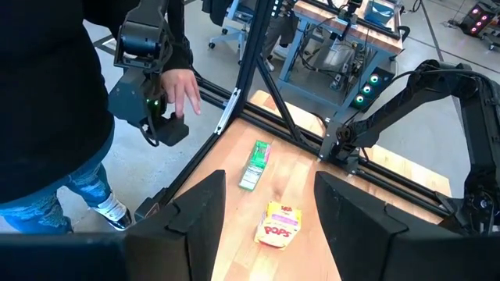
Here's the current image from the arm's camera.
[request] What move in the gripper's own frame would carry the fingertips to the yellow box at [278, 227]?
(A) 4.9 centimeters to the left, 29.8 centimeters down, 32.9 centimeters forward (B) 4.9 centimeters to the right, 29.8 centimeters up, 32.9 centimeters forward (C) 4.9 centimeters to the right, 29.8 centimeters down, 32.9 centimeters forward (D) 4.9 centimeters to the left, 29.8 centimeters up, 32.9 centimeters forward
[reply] (C) 4.9 centimeters to the right, 29.8 centimeters down, 32.9 centimeters forward
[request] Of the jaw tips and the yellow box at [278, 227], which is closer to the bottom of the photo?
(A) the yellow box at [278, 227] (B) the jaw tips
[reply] (A) the yellow box at [278, 227]
